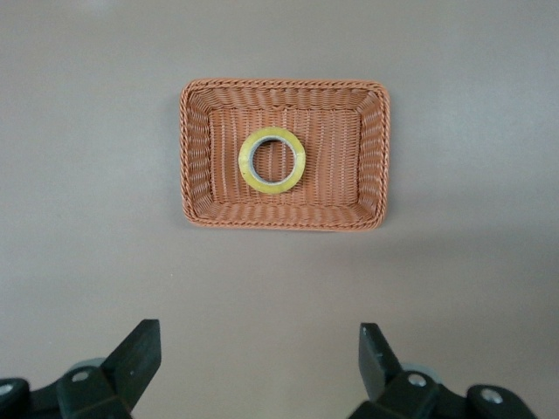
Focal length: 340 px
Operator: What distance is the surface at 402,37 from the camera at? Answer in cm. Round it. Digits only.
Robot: 59
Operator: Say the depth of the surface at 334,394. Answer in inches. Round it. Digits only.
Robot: 26
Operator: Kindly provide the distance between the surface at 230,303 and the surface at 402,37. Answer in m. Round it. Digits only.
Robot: 0.58
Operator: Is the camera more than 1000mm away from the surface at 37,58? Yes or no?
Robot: No.
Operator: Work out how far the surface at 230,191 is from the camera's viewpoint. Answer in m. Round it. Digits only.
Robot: 0.63
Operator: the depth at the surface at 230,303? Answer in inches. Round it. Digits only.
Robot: 26
